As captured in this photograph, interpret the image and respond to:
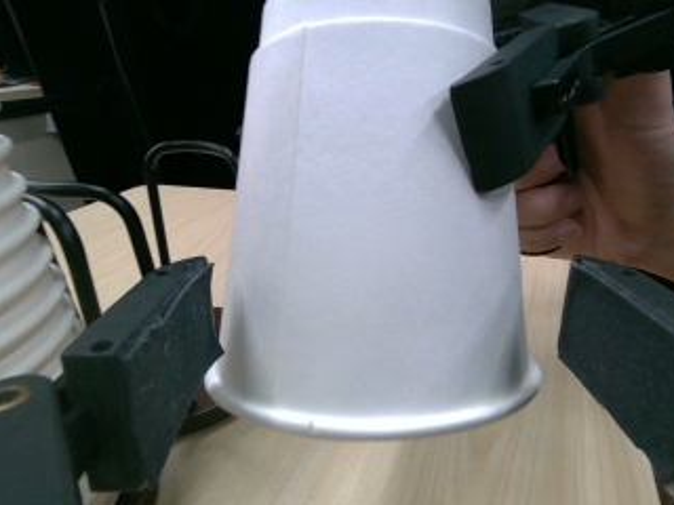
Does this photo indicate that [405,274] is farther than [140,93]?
No

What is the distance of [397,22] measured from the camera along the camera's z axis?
92 millimetres

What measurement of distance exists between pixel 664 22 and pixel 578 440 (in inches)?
7.33

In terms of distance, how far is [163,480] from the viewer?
0.21 m

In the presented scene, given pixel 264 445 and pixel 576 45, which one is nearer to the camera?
pixel 576 45

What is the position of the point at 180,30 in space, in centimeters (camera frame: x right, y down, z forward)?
(-43.9, -62.1, 127.6)

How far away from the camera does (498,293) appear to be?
10.2 centimetres

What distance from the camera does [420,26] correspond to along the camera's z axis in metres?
0.09

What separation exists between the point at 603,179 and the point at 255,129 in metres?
0.16

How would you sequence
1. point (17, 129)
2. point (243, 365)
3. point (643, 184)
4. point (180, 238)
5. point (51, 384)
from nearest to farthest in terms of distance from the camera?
point (51, 384), point (243, 365), point (643, 184), point (180, 238), point (17, 129)

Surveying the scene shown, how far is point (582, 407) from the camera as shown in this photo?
0.24 metres

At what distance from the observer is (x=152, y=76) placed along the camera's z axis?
1407mm

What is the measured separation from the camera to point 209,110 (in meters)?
1.34

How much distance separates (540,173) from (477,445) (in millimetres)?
131

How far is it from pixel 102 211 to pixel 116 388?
580 millimetres

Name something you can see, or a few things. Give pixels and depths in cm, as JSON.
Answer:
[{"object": "cup", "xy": [369, 243], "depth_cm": 9.4}]

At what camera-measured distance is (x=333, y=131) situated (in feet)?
0.31

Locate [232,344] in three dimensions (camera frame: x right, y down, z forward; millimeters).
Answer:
(-21, 19, 94)
